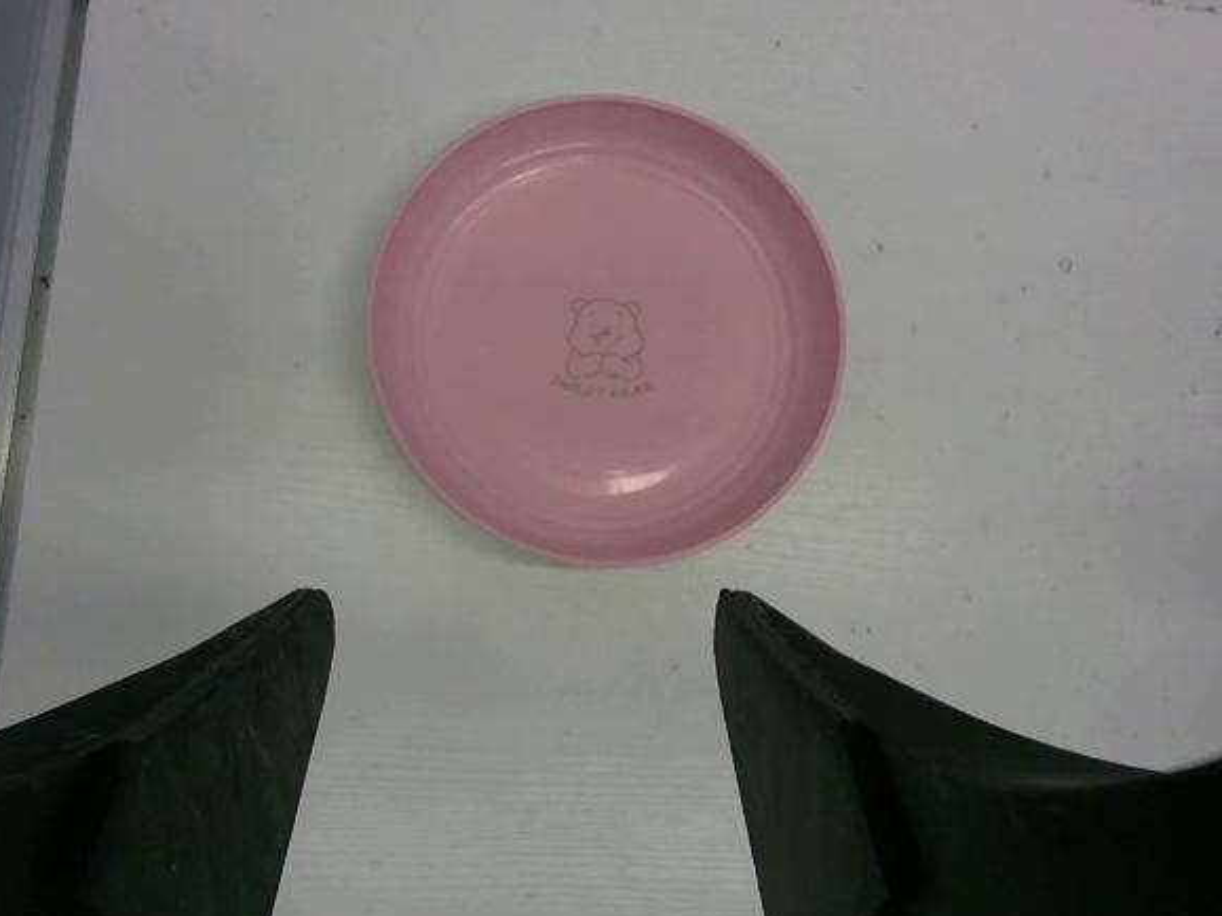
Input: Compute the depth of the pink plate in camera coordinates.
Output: The camera sees the pink plate at a depth of 0.363 m.
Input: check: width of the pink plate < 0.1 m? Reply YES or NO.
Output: NO
